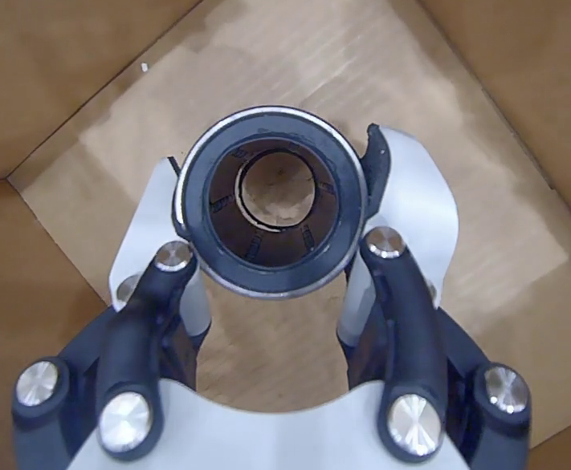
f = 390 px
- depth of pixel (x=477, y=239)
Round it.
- About 18 centimeters
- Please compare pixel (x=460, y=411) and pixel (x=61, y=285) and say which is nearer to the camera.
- Pixel (x=460, y=411)
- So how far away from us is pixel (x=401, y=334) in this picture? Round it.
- About 7 centimeters
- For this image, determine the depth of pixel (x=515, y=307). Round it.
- About 19 centimeters
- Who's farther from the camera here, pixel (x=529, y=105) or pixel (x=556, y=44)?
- Pixel (x=529, y=105)
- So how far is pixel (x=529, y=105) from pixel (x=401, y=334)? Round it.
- About 12 centimeters
